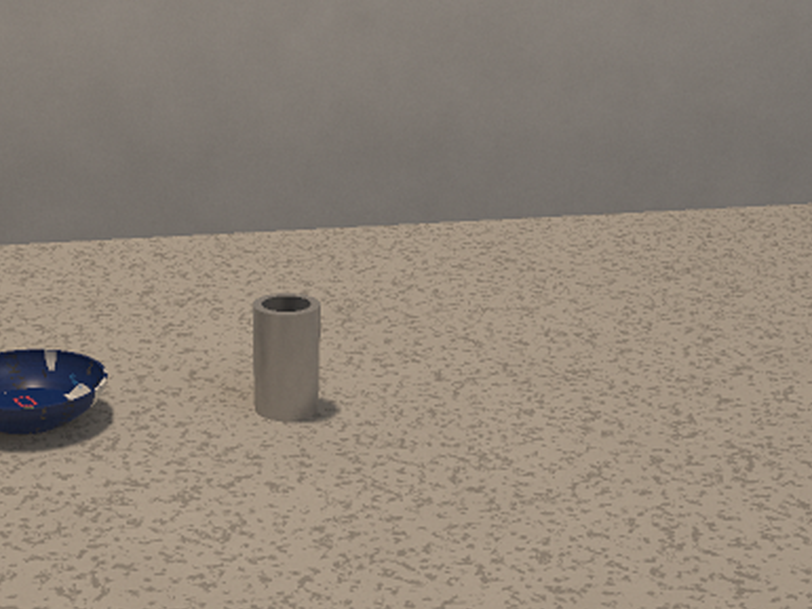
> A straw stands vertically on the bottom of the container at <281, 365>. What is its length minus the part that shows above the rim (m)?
0.050
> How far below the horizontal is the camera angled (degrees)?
19
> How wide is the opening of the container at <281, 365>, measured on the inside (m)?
0.025
